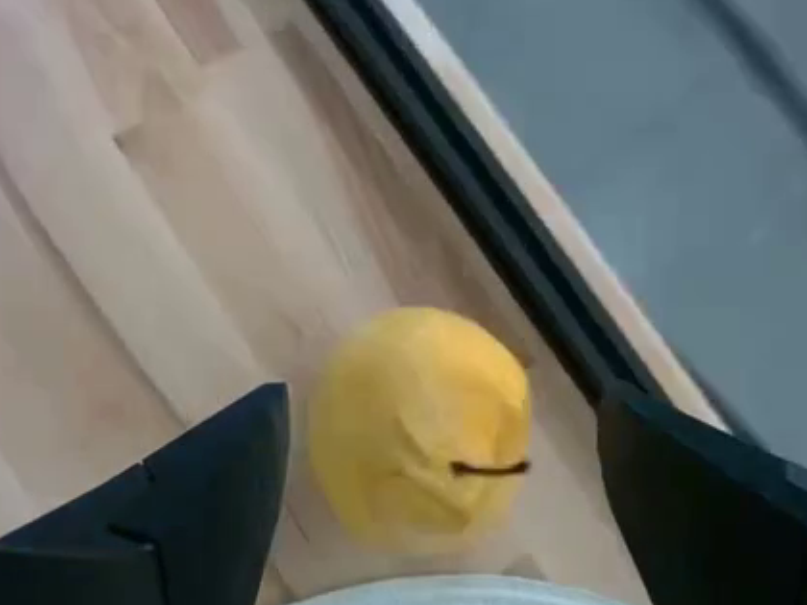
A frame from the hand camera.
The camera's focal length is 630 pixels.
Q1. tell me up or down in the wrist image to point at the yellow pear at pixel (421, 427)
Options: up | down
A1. down

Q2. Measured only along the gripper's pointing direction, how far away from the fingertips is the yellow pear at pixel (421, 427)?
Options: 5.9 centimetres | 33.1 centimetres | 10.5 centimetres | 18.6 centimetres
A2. 5.9 centimetres

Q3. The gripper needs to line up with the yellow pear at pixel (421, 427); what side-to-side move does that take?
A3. Left: 0.4 centimetres.

